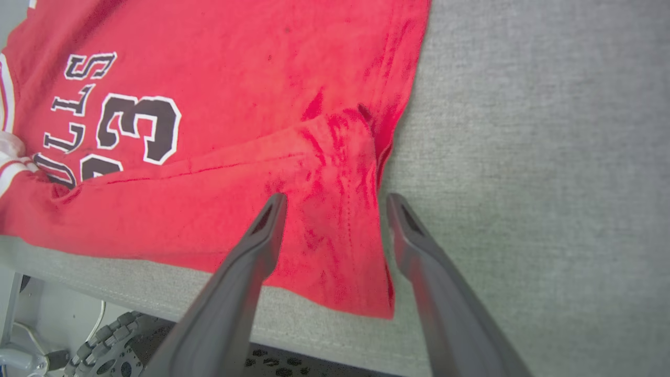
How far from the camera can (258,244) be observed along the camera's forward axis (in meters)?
0.080

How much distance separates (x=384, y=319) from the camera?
0.123m

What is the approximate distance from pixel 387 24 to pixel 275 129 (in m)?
0.078

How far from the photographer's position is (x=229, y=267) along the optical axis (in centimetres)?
7.2

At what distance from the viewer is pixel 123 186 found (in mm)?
166

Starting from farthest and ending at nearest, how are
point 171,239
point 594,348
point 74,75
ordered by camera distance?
point 74,75 → point 171,239 → point 594,348

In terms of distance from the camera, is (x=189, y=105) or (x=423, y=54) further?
(x=189, y=105)

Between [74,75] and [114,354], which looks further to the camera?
[114,354]

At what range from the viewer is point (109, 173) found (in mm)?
174

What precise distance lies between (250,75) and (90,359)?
0.553 meters

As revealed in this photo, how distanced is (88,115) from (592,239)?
0.313 m

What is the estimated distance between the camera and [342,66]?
13.1 cm

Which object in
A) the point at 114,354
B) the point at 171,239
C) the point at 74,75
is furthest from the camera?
the point at 114,354

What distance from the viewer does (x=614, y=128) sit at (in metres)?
0.099

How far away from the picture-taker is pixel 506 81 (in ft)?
0.367

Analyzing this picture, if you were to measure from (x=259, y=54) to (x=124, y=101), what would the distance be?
10.9cm

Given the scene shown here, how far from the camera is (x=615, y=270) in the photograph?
0.095m

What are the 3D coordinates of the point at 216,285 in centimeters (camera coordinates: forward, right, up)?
(6.7, -3.1, -2.7)

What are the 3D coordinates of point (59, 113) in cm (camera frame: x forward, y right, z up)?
(20.1, -22.9, 5.9)

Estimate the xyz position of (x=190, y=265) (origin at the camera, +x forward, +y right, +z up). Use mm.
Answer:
(161, -92, -52)

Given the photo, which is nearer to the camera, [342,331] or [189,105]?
[342,331]

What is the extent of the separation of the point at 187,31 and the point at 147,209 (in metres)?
0.121

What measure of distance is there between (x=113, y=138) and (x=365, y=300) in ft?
0.654
